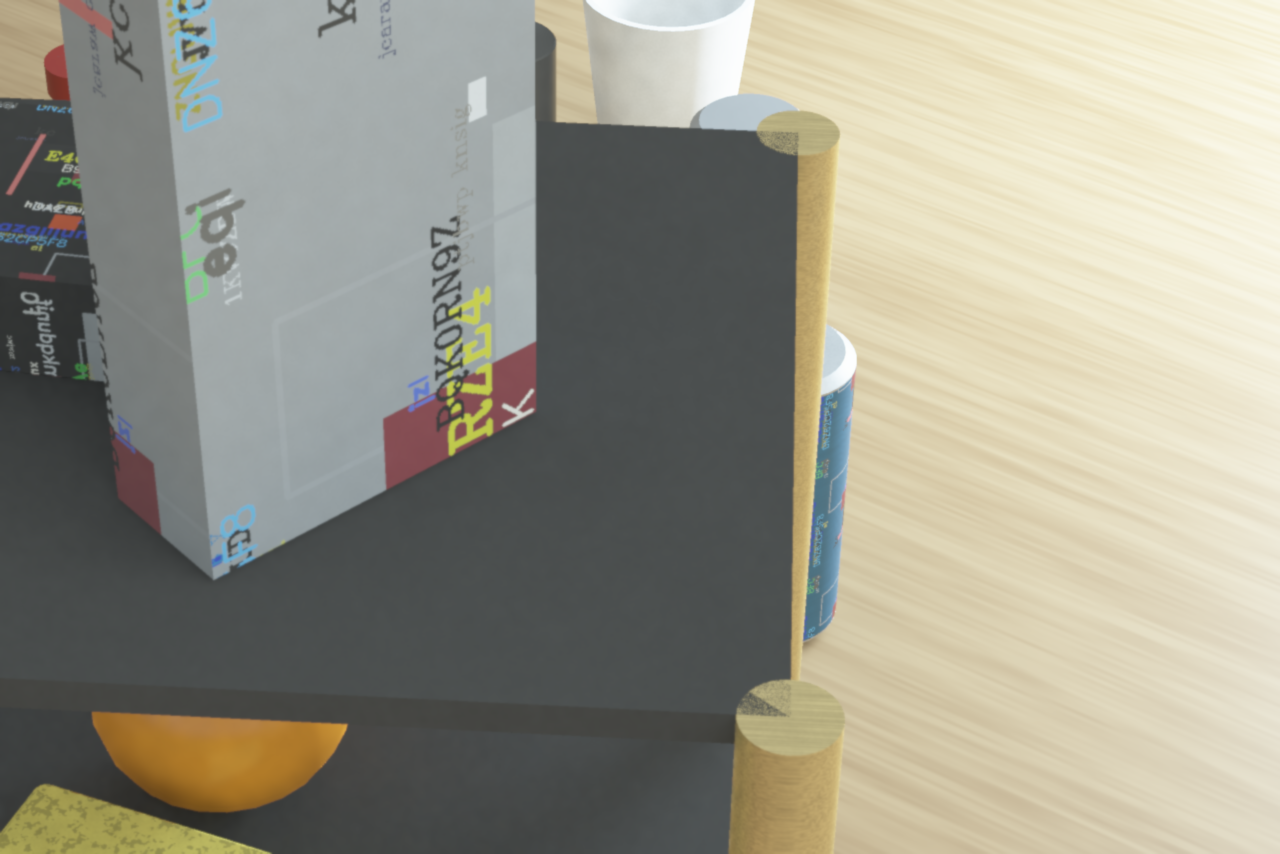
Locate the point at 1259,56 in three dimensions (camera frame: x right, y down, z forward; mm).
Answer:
(331, -198, 1529)

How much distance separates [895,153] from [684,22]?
13.0cm

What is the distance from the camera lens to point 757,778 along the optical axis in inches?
22.52

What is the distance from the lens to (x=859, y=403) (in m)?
1.283

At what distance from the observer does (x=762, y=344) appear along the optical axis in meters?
0.672

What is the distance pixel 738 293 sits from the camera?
2.257ft

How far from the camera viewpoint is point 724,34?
1337mm

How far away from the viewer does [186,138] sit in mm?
536

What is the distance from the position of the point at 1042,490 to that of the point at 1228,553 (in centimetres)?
8.4

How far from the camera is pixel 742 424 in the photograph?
2.126ft

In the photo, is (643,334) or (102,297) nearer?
(102,297)

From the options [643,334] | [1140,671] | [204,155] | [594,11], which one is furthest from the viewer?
[594,11]

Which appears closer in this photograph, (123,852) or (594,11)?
(123,852)

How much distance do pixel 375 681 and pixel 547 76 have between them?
0.832 meters

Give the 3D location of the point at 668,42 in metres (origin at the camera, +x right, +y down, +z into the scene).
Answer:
(0.013, -0.179, 1.328)

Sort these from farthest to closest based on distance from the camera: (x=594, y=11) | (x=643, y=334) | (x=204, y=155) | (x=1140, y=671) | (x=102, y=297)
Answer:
(x=594, y=11)
(x=1140, y=671)
(x=643, y=334)
(x=102, y=297)
(x=204, y=155)

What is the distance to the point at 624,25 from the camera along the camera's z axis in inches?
52.30

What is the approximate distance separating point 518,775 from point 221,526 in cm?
24.6

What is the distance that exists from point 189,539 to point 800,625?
0.283m

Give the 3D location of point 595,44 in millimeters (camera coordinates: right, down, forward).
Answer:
(-21, -181, 1354)

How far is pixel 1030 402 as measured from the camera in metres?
1.286

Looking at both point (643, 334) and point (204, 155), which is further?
point (643, 334)

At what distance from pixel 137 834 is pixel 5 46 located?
841 millimetres
